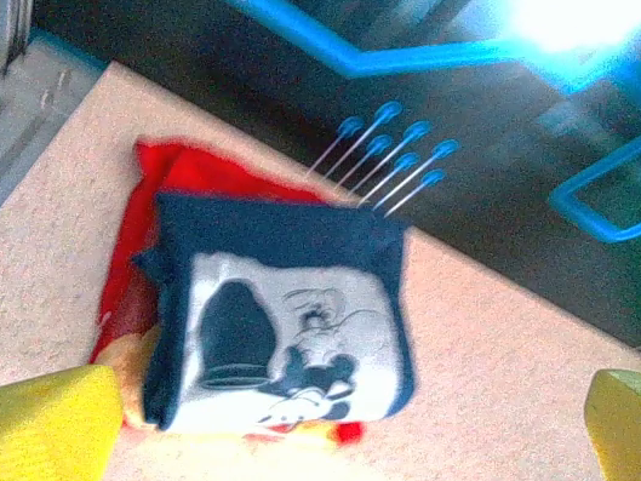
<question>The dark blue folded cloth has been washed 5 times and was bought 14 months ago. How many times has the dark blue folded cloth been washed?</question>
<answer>It has been washed 5 times.</answer>
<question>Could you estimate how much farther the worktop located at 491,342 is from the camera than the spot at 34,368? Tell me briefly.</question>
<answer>9.6 in farther.</answer>
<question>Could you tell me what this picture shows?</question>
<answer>A folded dark blue cloth with a black-and-white cartoon print lies on top of red and yellow fabric on a pale speckled surface, with yellow gripper jaws at the sides and bright blue outlines against a dark background.</answer>
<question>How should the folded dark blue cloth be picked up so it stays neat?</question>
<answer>Grip it gently through all its layers and lift it slowly so it doesn't unfold.</answer>
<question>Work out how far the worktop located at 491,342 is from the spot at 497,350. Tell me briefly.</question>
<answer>About 0.5 in.</answer>
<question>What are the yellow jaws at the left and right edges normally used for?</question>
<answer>They are normally used for gripping and picking up objects.</answer>
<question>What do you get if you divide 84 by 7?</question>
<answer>It's 12.</answer>
